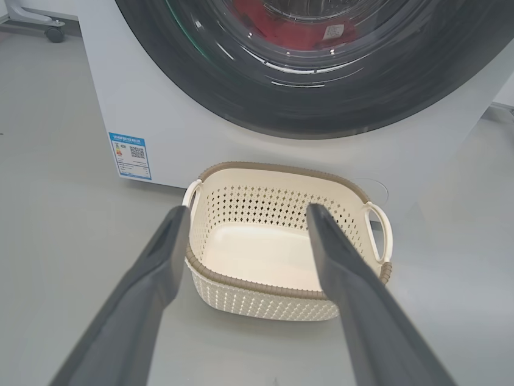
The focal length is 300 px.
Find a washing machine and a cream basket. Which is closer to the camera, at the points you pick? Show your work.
Washing machine: at (314, 58), depth ≈ 34.4 cm
Cream basket: at (249, 254), depth ≈ 45.9 cm
Depths: 34.4 < 45.9
Answer: washing machine
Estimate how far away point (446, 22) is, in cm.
29.0
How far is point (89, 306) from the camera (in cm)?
37.5
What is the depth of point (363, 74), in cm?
33.7
